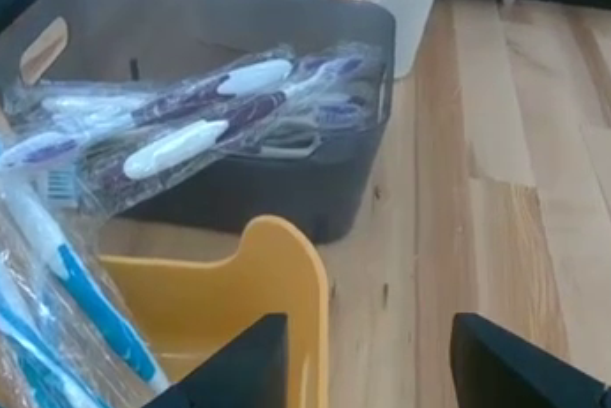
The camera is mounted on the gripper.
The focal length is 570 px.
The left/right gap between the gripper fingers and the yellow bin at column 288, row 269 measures 25 mm left.
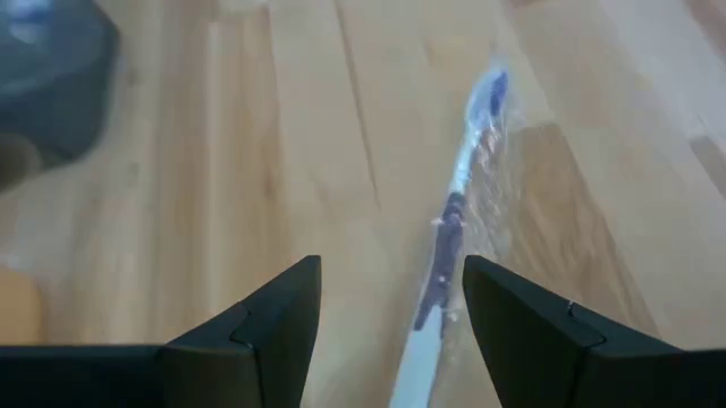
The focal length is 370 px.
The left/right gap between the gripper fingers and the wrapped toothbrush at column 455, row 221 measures 29 mm right.
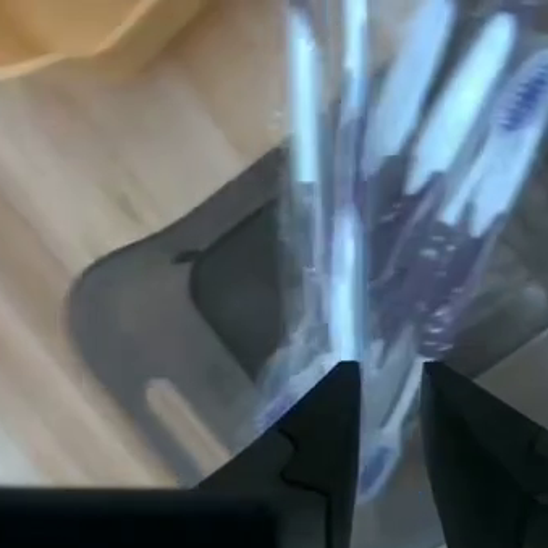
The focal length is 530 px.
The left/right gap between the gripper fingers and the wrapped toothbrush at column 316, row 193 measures 19 mm left.
